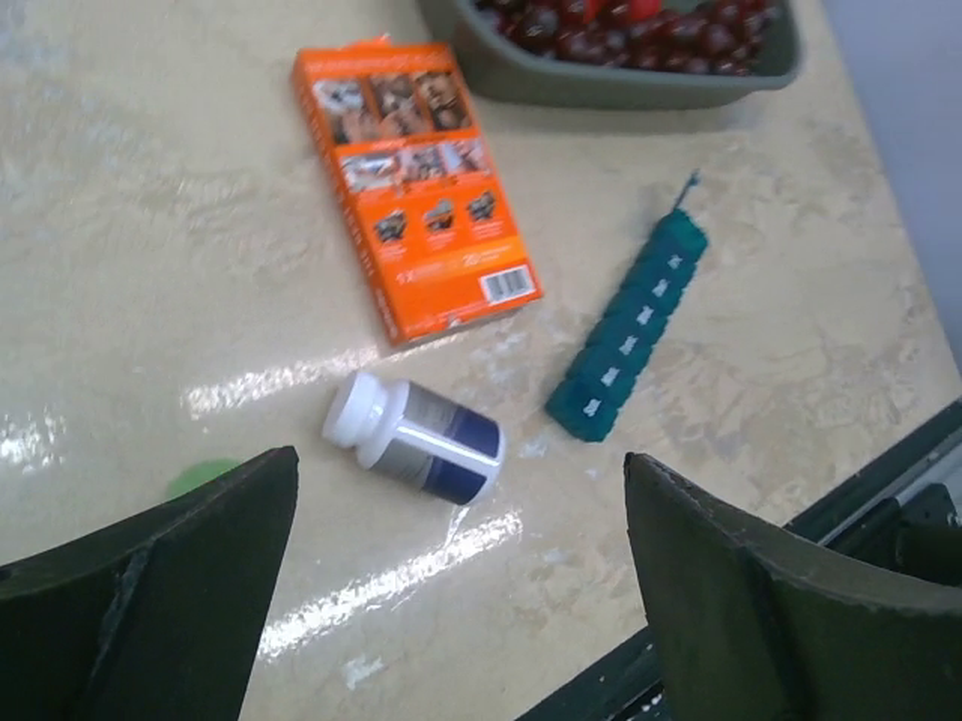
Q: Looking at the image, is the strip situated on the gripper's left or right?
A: Right
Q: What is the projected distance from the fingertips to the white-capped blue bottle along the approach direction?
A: Around 8.3 cm
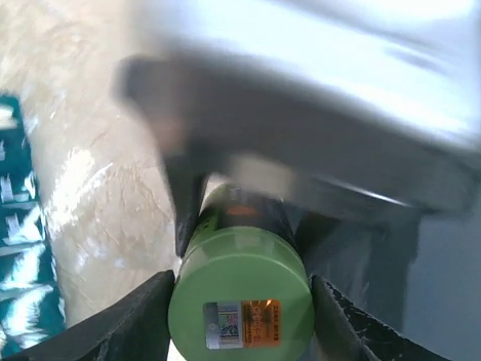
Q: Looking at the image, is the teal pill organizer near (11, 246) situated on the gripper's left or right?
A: Left
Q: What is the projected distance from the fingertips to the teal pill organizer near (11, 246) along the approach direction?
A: Around 8.2 cm
